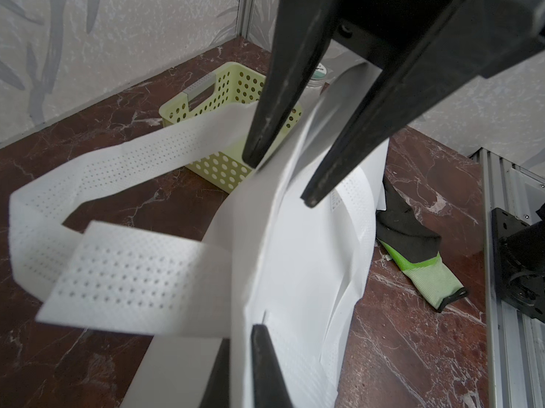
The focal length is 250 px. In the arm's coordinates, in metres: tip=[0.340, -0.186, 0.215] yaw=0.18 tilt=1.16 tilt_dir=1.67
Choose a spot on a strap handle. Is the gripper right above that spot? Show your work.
Strap handle: at (109, 269)
Where the gripper would land: (213, 383)
Gap right in the picture ≈ -0.043 m
Gap up in the picture ≈ 0.007 m
Picture right, in the arm's axes = (cos(yaw), sin(yaw)) = (cos(0.18), sin(0.18)) = (0.984, 0.179)
Picture up, in the arm's axes = (-sin(yaw), cos(yaw)) = (-0.179, 0.984)
Move = gap right × picture right + gap up × picture up = -0.043 × (0.984, 0.179) + 0.007 × (-0.179, 0.984) = (-0.044, -0.001) m
Target = tip + move = (0.340, -0.186) + (-0.044, -0.001) = (0.296, -0.187) m
Length of the move = √((-0.044)² + (-0.001)²) = 0.044 m
Lined up (within 0.02 m)? 0.044 ≥ 0.02, so no
